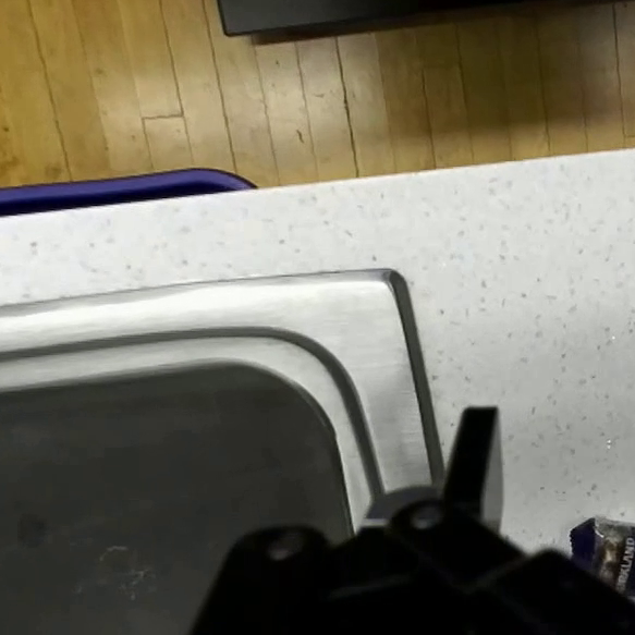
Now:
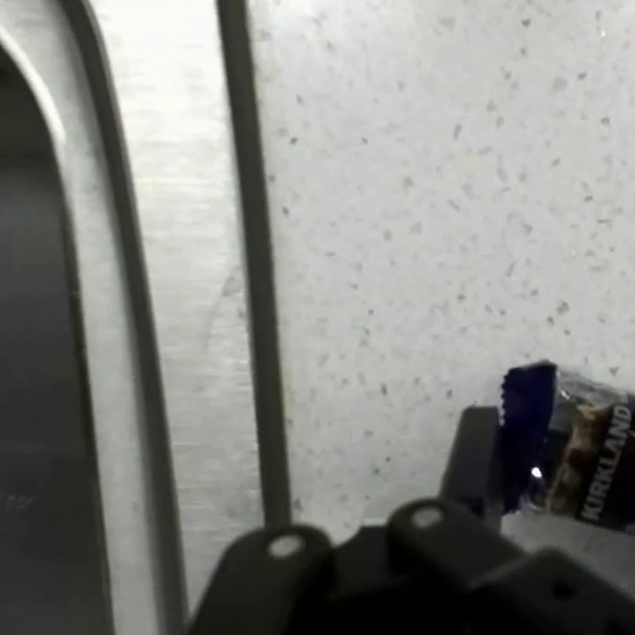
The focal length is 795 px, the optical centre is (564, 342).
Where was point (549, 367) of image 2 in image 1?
[591, 522]
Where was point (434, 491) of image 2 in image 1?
hidden
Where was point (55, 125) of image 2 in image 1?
[335, 433]
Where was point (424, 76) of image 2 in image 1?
[514, 387]
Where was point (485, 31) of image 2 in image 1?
[543, 362]
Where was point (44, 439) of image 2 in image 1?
hidden
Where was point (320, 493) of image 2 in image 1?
hidden
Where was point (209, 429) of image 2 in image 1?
hidden
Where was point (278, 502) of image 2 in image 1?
hidden
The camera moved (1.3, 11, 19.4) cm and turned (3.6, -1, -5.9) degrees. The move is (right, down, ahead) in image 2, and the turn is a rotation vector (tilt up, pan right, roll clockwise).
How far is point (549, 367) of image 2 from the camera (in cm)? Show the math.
Same point in image 1: (591, 522)
Lens distortion: small
With the camera's turn undone = (591, 522) rotated by (-3.6, 1, 5.9) degrees = (584, 578)
Disparity in y = 578 - 367 = 211 px
Pixels from centre = 578 - 342 = 236 px
Depth = (focal length * move down - pixels from centre * move ahead) / disparity = (795 * 11 - 236 * 19.4) / 211 = (8745 - 4578.4) / 211 = 4166.6 / 211 = 19.7 cm
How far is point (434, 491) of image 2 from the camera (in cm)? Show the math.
Same point in image 1: hidden, so can't triangulate
Estimated depth ≈ 21.4 cm
